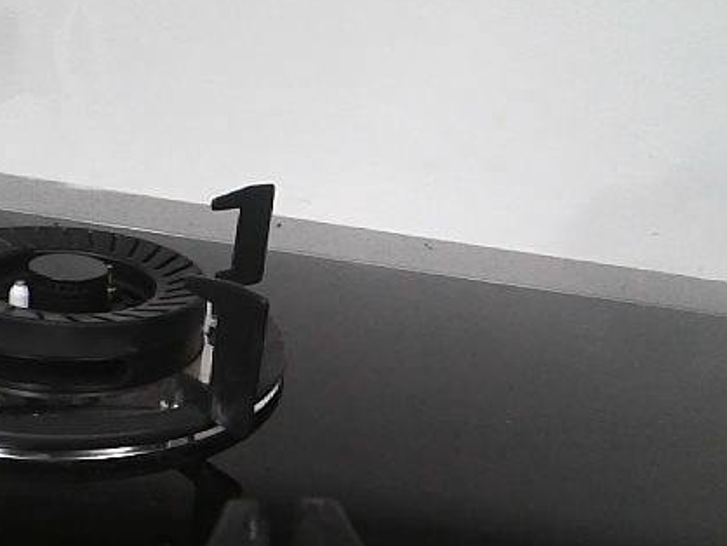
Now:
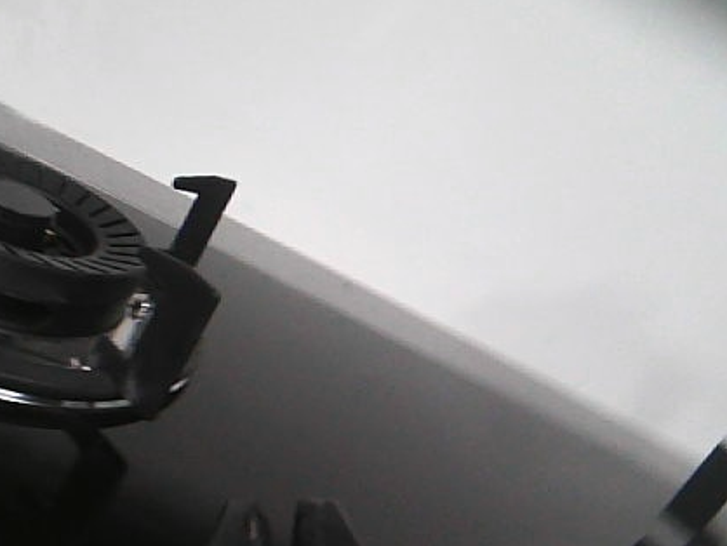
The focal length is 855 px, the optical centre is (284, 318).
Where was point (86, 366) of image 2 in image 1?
[174, 404]
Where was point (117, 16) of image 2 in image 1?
[128, 63]
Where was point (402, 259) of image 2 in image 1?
[475, 200]
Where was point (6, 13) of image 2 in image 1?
[29, 96]
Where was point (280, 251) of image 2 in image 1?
[351, 232]
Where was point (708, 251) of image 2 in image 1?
out of view
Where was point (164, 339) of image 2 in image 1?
[235, 358]
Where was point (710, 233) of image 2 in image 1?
out of view
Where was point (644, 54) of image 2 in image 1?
out of view
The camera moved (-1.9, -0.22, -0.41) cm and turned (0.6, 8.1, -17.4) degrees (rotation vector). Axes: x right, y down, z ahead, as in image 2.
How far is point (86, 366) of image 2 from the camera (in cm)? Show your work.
Match in image 1: (174, 404)
Lens distortion: small
Without the rotation = (174, 404) rotated by (-0.6, -8.1, 17.4) degrees = (27, 359)
Parallax in x = 27 - 86 = -59 px
Pixels from centre = 27 - 284 = -257 px
Depth = (focal length * move right - pixels from centre * move ahead) / parallax = (855 * (-1.9) - (-257) * (-0.41)) / (-59) = (-1624.5 - 105.37) / (-59) = -1729.87 / (-59) = 29.3 cm
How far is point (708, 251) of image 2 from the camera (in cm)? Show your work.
Match in image 1: out of view, so can't triangulate
Depth ~ 60.0 cm
